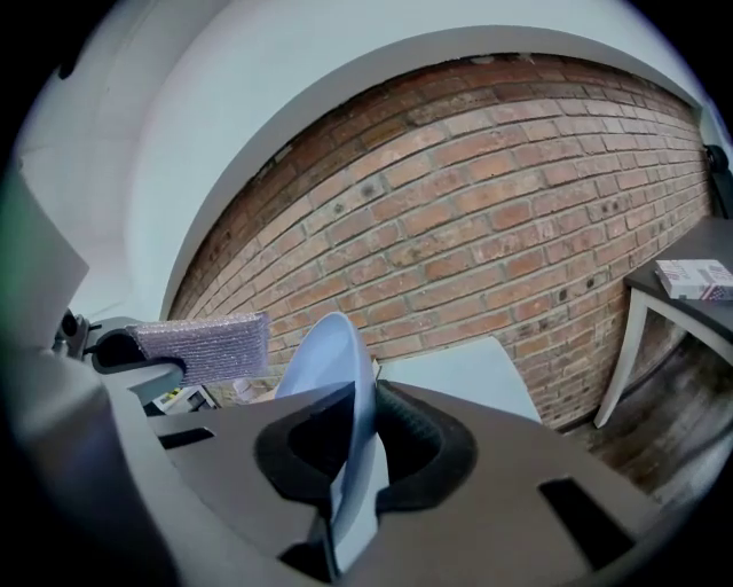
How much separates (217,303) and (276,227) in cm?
57.4

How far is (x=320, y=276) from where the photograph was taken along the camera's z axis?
48.5 cm

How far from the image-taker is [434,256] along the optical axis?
38.5 cm

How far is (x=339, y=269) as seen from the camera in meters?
0.462

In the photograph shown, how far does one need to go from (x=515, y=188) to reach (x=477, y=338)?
0.380 meters

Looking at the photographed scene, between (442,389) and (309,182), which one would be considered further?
(309,182)

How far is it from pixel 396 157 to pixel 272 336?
722mm

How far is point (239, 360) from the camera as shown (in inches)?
5.38

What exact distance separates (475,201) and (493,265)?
0.495 ft

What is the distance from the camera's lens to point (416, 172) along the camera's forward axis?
33.8cm

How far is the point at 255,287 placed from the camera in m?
0.573

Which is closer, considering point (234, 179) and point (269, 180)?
point (234, 179)

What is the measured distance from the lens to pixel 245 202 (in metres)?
0.479

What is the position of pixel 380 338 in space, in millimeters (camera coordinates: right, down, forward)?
(34, 134, 493)

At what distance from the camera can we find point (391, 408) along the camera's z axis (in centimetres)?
8.8

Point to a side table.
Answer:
[708,243]

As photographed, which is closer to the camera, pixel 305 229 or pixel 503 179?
pixel 503 179

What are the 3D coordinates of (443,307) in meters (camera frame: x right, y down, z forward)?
(0.187, 0.038, 0.415)
